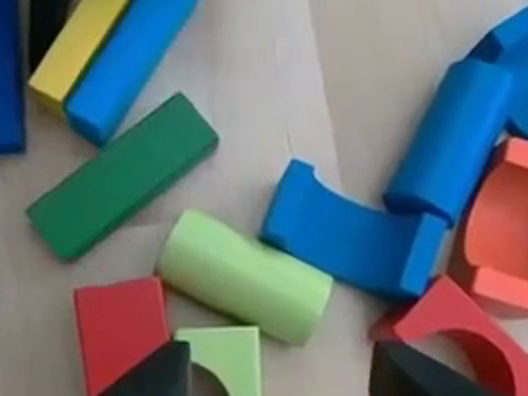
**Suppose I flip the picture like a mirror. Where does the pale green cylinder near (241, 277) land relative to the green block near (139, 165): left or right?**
Left

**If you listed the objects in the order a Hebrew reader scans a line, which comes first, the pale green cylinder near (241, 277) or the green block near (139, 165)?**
The pale green cylinder

